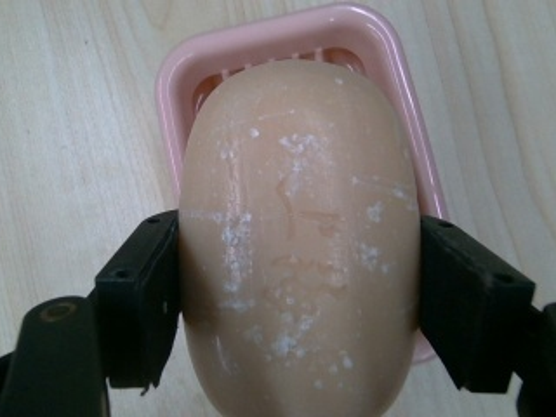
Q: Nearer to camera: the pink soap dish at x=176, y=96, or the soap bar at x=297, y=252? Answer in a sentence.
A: In the comparison between the pink soap dish at x=176, y=96 and the soap bar at x=297, y=252, the closer to the camera is the soap bar.
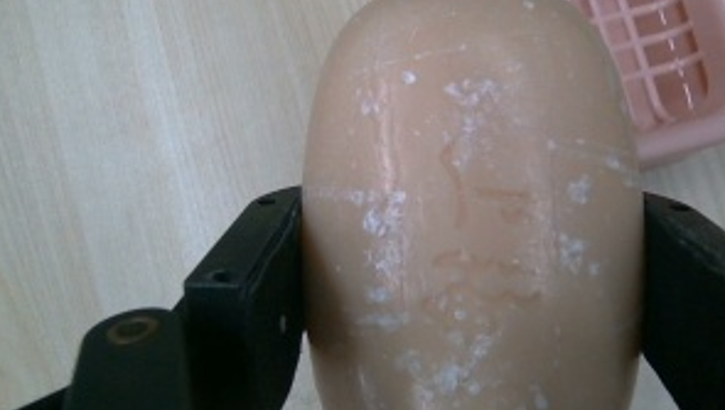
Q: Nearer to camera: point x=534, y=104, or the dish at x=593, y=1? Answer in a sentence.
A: In the comparison between point x=534, y=104 and the dish at x=593, y=1, the closer to the camera is point x=534, y=104.
